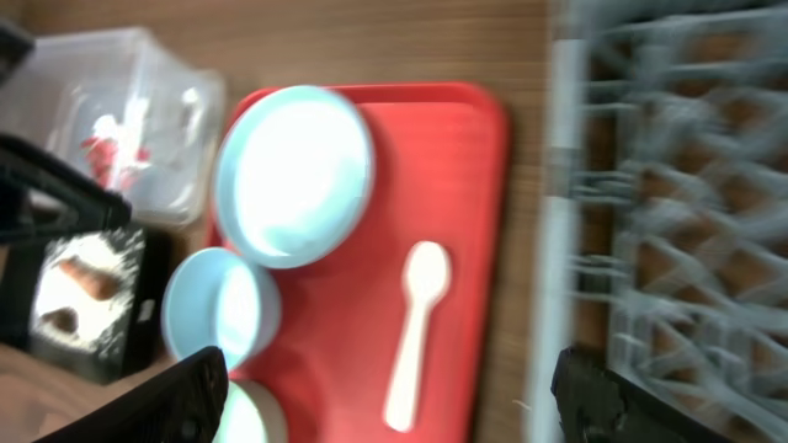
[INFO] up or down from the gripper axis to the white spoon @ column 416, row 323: Down
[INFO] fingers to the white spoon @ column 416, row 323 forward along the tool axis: 19.3cm
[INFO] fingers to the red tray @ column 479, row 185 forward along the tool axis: 24.9cm
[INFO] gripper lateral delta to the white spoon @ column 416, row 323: Right: 2.1cm
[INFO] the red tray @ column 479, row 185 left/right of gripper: Right
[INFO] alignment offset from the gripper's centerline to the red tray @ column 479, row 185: Right: 7.4cm; down: 4.2cm
